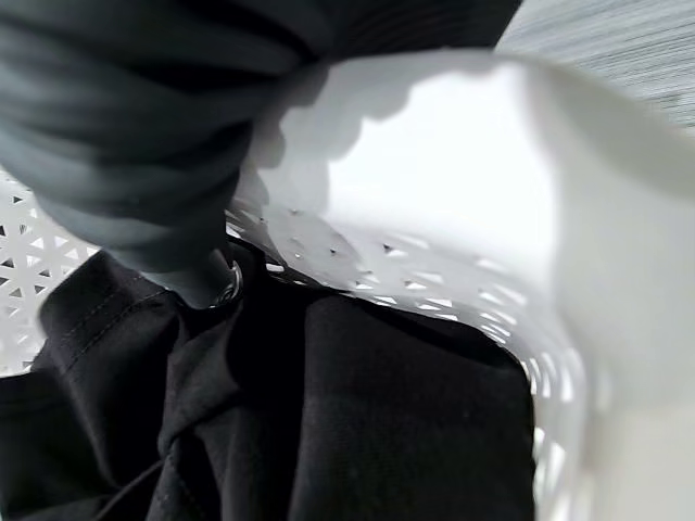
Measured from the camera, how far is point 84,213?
0.063m

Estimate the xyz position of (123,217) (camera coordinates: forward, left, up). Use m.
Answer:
(0.064, 0.038, 0.011)

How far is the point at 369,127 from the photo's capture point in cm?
6.3

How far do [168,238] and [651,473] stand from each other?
109 millimetres

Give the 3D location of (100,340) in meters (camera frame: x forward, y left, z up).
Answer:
(0.116, 0.078, -0.021)

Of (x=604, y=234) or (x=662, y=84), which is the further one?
(x=662, y=84)

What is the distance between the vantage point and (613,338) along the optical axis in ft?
0.223

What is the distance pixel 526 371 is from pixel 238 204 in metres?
0.087

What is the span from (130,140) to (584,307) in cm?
8.5

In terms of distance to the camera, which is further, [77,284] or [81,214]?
[77,284]

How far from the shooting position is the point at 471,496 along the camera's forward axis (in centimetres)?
8.0

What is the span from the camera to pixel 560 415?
8.3cm

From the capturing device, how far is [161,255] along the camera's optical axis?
76 mm

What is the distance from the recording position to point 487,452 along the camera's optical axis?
85 millimetres

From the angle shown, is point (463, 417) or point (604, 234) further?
point (463, 417)

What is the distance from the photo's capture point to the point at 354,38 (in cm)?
5.9

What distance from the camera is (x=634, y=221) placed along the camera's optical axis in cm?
5.9

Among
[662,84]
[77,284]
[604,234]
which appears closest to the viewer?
[604,234]

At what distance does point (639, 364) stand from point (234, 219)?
0.314 feet

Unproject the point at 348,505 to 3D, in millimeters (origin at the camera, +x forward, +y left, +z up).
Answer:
(79, -4, -53)

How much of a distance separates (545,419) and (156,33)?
4.35 inches

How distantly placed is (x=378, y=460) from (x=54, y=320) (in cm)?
11.9

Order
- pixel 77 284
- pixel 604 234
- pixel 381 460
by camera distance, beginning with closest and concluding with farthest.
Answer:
pixel 604 234 → pixel 381 460 → pixel 77 284
